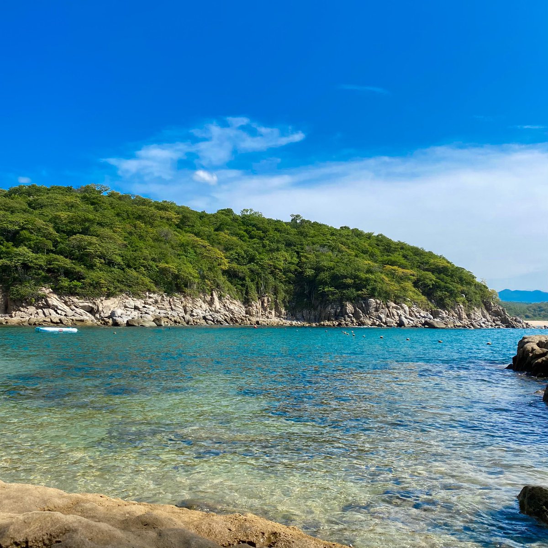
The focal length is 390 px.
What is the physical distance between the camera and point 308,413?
1111cm

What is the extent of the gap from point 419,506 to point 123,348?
1029 inches

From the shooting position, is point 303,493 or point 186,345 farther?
point 186,345

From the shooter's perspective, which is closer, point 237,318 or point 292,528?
point 292,528

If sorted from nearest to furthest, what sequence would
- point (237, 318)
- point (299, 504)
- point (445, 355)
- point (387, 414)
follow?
point (299, 504)
point (387, 414)
point (445, 355)
point (237, 318)

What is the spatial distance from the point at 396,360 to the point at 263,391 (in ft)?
45.7

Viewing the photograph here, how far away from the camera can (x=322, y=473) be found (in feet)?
22.9

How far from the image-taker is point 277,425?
389 inches

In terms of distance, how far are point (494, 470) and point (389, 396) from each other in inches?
255

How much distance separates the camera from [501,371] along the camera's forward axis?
849 inches

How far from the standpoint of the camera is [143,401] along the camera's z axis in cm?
1201

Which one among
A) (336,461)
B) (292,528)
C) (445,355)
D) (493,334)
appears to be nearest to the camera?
(292,528)

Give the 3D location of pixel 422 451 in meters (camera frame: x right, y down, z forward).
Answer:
(3.09, 3.70, 8.09)

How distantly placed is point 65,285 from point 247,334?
29.9 meters

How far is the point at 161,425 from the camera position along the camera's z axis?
955cm

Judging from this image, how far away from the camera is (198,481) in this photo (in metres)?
6.55

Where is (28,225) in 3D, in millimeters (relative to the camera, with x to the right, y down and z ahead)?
(-40600, -8030, 64000)

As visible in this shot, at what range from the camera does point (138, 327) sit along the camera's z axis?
190 ft

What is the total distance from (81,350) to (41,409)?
16.8m

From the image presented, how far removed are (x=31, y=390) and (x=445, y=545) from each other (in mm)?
13523

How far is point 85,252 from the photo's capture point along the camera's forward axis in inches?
2574

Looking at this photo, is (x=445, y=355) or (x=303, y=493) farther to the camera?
(x=445, y=355)

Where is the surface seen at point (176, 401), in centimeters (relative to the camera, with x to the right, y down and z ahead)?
(-309, 401, 1221)
